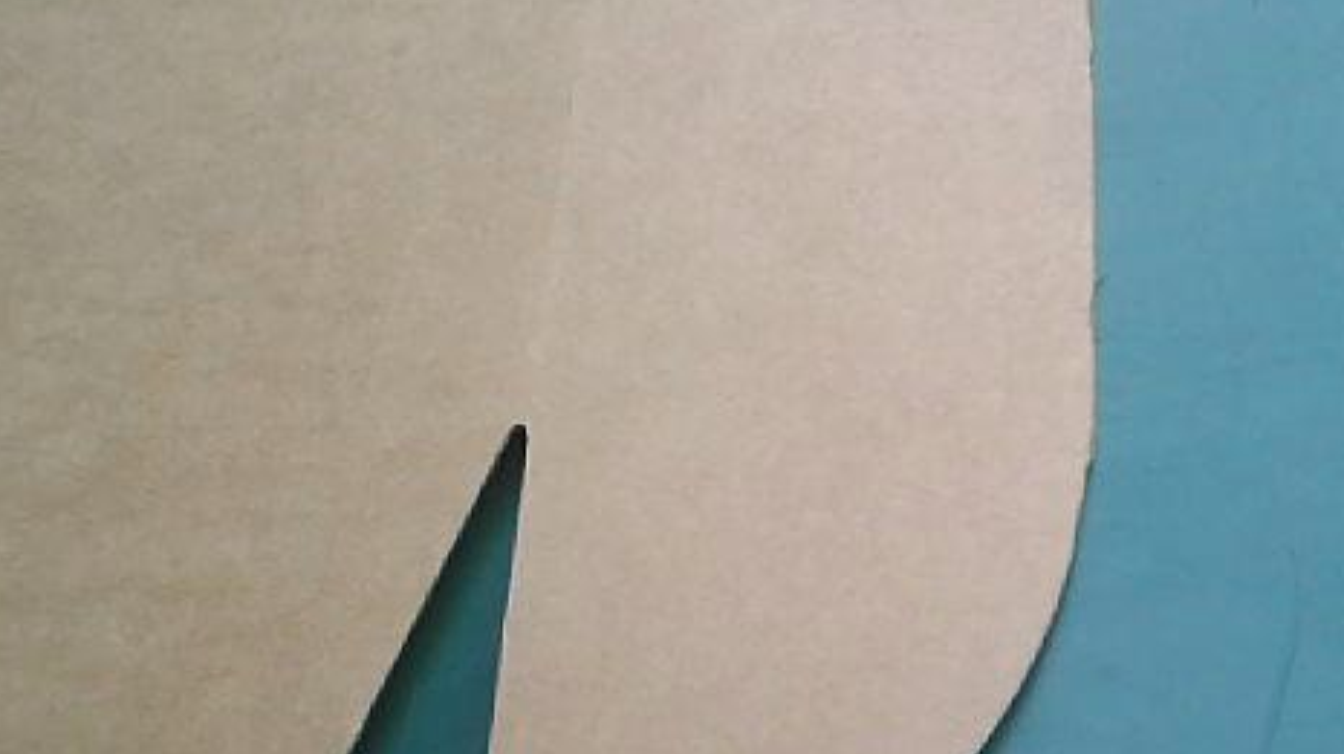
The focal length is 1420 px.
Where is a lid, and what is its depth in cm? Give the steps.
Position in the image: (781, 460)
Opposite edges: (536, 403), (1084, 466)
Size in the image = √((1084 - 536)² + (466 - 403)²) = 552 px
Actual size ≈ 9.6 cm
Distance from the camera = focal length × actual size / size in the image = 1420 × 9.6 / 552 = 24.7 cm
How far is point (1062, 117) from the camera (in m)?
0.263
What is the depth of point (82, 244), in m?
0.276
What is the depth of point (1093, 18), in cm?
27.2
